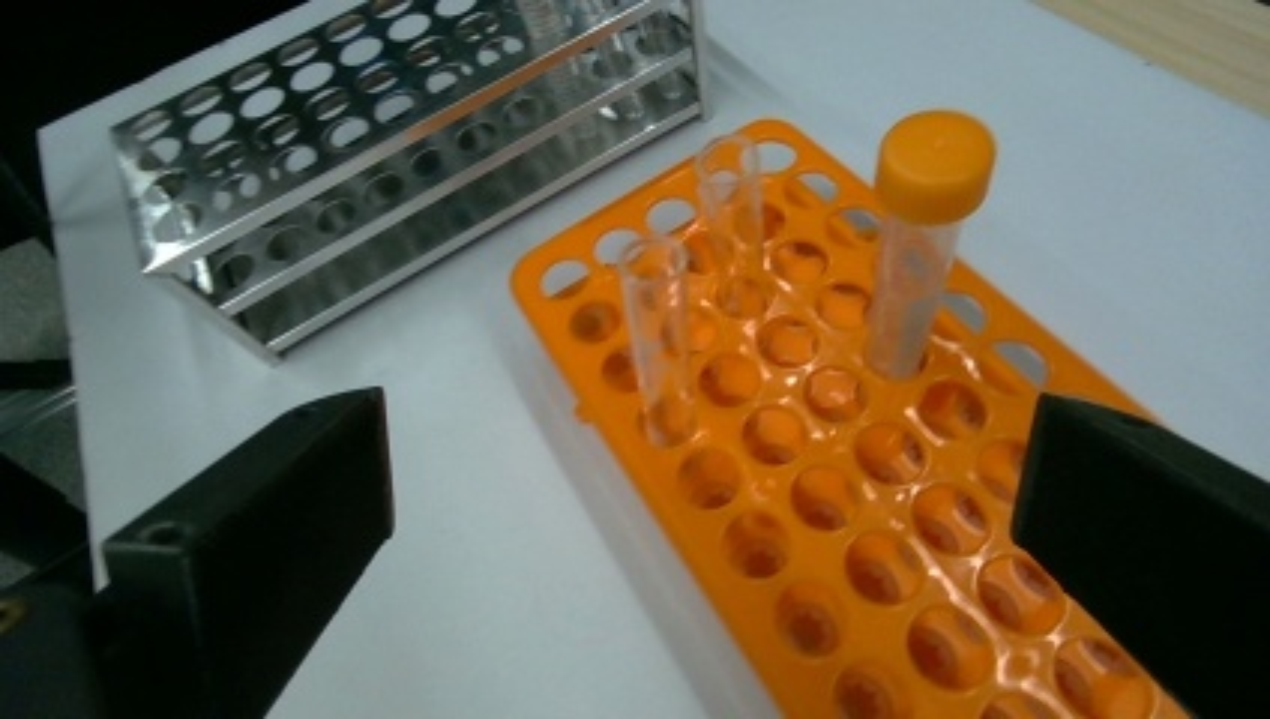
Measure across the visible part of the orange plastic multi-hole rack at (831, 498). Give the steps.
Real size ≈ 12.3 cm
Edges: (702, 589), (1060, 344)
Apparent size = sqrt((1060 - 702)^2 + (589 - 344)^2) = 434 px
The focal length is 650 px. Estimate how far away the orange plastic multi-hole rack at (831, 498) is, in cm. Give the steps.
Depth = focal length * real size / apparent size = 650 * 12.3 / 434 = 18.4 cm
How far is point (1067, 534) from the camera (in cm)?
8.2
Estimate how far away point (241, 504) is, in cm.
6.2
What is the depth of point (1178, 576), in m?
0.07
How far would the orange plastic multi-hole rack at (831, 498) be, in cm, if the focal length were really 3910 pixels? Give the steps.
Depth = focal length * real size / apparent size = 3910 * 12.3 / 434 = 110.8 cm
